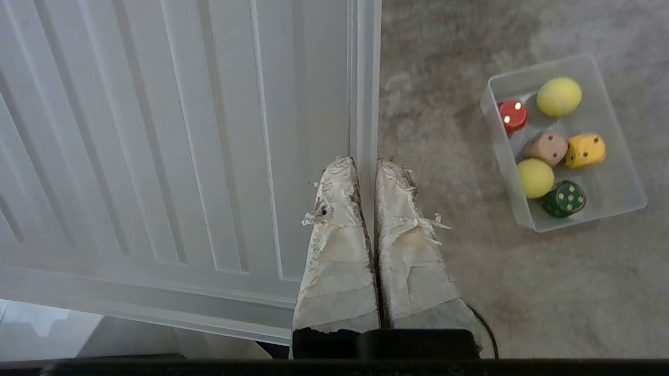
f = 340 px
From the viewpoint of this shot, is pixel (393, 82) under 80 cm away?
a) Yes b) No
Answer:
a
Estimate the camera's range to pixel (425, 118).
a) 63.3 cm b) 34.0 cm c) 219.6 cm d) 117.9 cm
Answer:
a
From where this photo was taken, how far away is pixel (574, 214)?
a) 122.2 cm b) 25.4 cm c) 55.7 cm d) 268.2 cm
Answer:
c
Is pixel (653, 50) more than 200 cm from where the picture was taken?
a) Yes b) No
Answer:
b
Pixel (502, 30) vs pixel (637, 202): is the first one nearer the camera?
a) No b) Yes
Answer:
a
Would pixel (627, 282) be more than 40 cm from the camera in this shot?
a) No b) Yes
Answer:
b
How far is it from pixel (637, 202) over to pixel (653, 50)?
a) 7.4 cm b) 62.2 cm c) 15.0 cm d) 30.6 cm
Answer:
d
